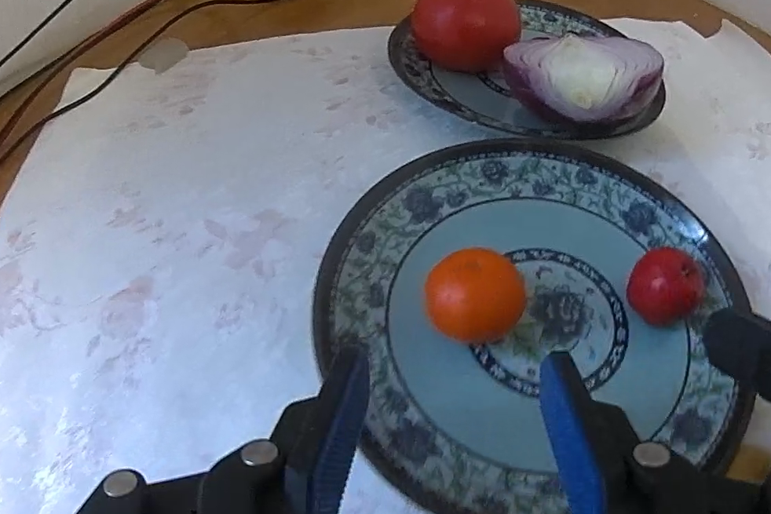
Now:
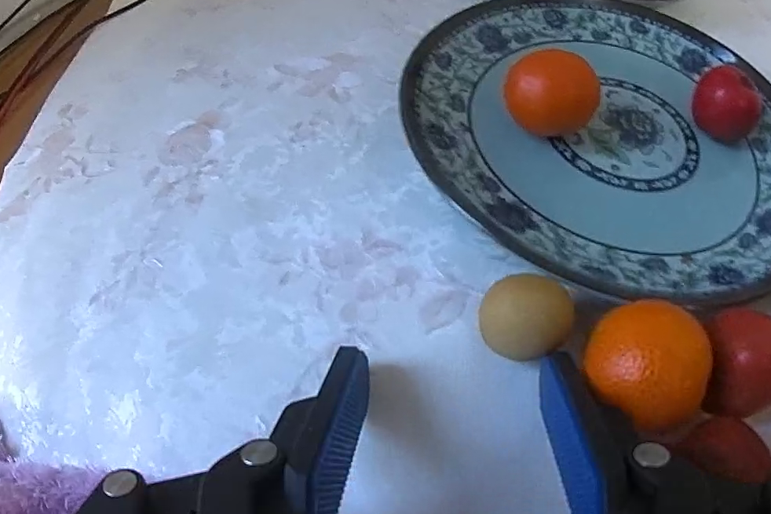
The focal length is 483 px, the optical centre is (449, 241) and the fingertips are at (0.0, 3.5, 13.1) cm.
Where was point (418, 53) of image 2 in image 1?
[338, 238]
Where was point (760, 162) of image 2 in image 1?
[694, 347]
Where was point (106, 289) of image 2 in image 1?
[64, 460]
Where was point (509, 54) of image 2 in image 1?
[439, 225]
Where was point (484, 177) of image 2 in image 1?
[392, 393]
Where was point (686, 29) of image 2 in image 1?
[638, 179]
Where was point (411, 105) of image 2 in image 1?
[326, 311]
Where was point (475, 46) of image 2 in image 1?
[402, 216]
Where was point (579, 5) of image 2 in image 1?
[523, 153]
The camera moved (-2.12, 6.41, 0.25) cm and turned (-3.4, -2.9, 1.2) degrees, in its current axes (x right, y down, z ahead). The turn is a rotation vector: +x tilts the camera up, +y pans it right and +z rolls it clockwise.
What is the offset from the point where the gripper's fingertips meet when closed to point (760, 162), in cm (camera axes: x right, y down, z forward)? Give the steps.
In image 1: (694, 347)
Lens distortion: too large to triangulate
Estimated depth: about 17.2 cm
Right of the camera: about 13.2 cm
Down from the camera: about -3.3 cm
From the fingertips = (right, down, depth) - fingertips = (13.2, -3.3, 17.2) - (0.0, 3.5, 13.1) = (13.2, -6.8, 4.1) cm
Between the fingers? no
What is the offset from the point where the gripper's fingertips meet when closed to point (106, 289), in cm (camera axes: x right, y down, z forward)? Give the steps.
In image 1: (64, 460)
Lens distortion: too large to triangulate
Estimated depth: about 13.8 cm
Right of the camera: about -12.1 cm
Down from the camera: about 1.7 cm
From the fingertips = (right, down, depth) - fingertips = (-12.1, 1.7, 13.8) - (0.0, 3.5, 13.1) = (-12.1, -1.8, 0.7) cm
Between the fingers? no
